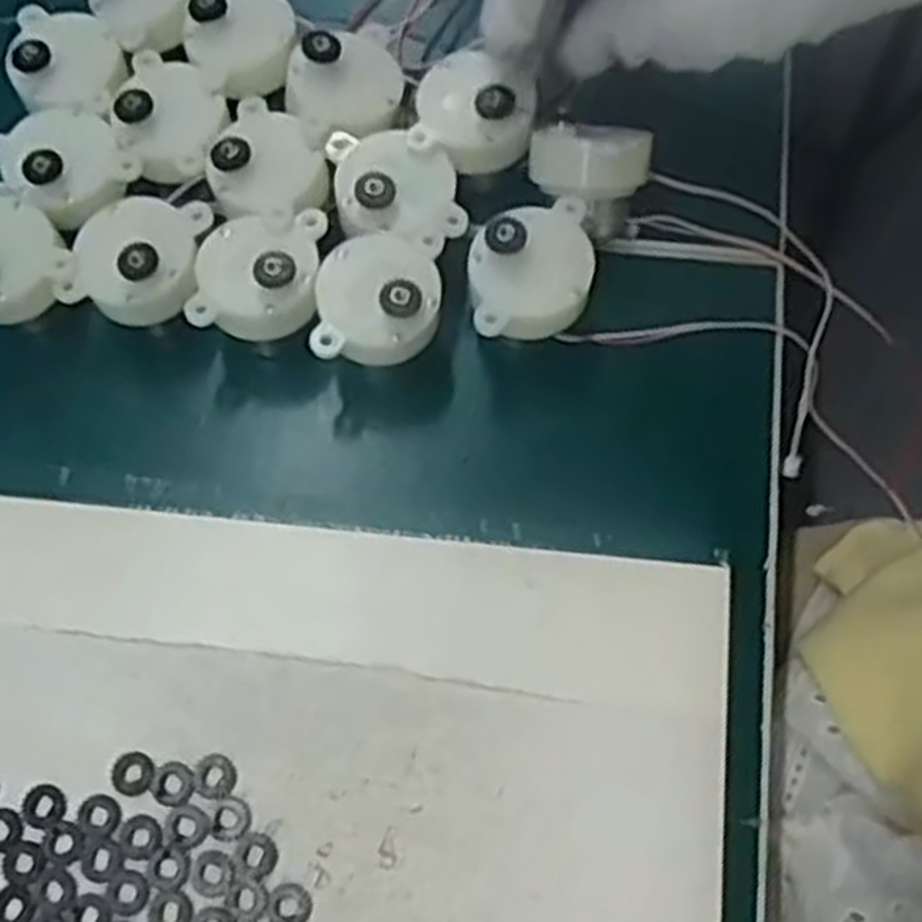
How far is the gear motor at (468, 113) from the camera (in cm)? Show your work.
Edge pixels: (475, 48), (475, 177)
True size ~ 3.5 cm
Size in the image = 177 - 48 = 129 px
Focal length ~ 1070 px
Distance = focal length * true size / size in the image = 1070 * 3.5 / 129 = 29.0 cm
